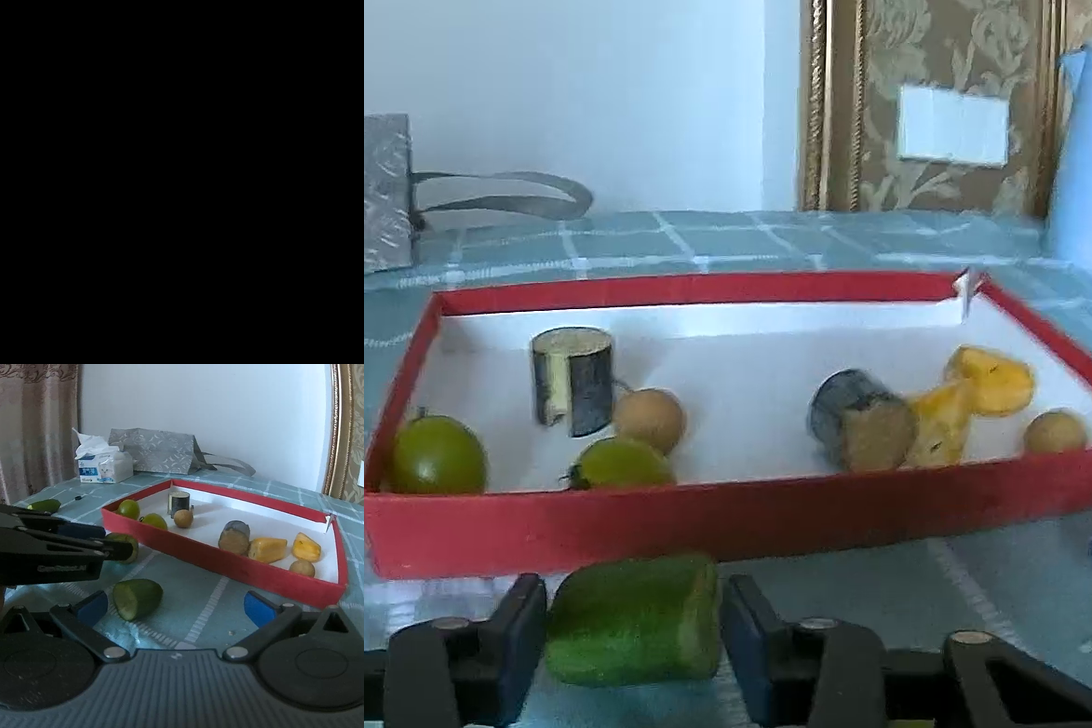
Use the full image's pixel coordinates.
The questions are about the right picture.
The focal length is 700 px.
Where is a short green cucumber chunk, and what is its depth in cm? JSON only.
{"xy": [637, 619], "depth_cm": 14.1}
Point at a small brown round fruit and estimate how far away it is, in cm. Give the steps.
Location: (651, 419)
Opposite edges: (616, 403), (685, 431)
Apparent size = √((685 − 616)² + (431 − 403)²) = 74 px
Real size ≈ 2.9 cm
Distance from the camera = focal length × real size ÷ apparent size = 700 × 2.9 ÷ 74 = 27.4 cm
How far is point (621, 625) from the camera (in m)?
0.14
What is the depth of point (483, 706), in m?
0.10
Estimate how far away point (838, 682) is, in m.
0.08
